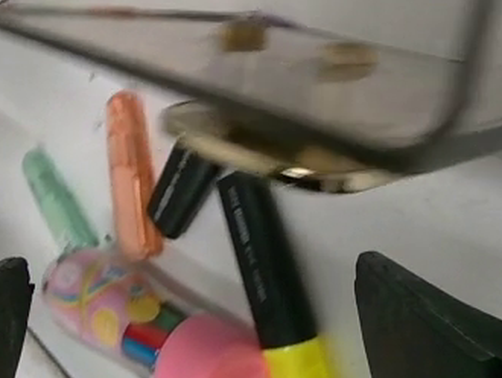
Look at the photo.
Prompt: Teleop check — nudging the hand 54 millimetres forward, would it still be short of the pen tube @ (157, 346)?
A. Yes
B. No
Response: B

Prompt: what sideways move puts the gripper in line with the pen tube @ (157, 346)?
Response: Left by 1.9 centimetres

